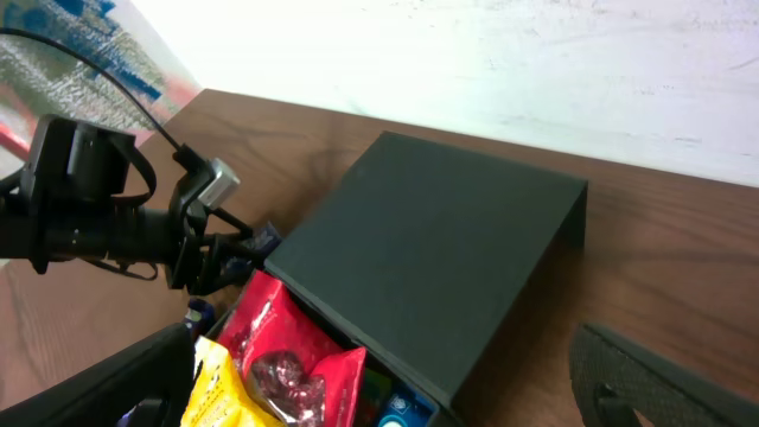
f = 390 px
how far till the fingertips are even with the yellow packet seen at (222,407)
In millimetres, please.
115 millimetres
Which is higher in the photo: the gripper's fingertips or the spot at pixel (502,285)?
the spot at pixel (502,285)
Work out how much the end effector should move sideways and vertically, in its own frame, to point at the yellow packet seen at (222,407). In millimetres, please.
left by 109 millimetres / down by 166 millimetres
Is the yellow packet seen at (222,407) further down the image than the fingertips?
yes
